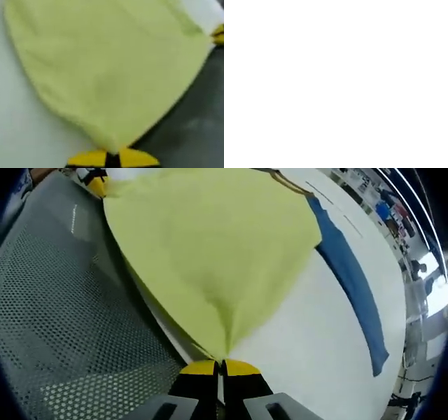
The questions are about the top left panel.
Which one's further back, the spot at (21, 102) or the spot at (215, 15)? Out of the spot at (21, 102) and the spot at (215, 15), the one further from the camera is the spot at (215, 15).
Figure out the depth difference between the spot at (154, 40) and the closer spot at (68, 111)
(Unit: millimeters) The additional distance from the camera to the spot at (154, 40), beyond the spot at (68, 111), is 96 mm.
Is the spot at (164, 53) nearer to the camera than the spot at (71, 30), or the other way round? In this photo, of the spot at (71, 30) and the spot at (164, 53), the one closer to the camera is the spot at (71, 30).
What's the depth of the spot at (29, 13) in this frame in millimeters? The spot at (29, 13) lies at roughly 137 mm from the camera.
Distance of the spot at (71, 30) relative to the spot at (21, 102) in millimeters? Measured in 3D, the distance from the spot at (21, 102) to the spot at (71, 30) is 81 mm.
Give the 3D distance separating the spot at (68, 111) and the spot at (154, 40). (Unit: millimeters) Between the spot at (68, 111) and the spot at (154, 40), the distance is 156 mm.
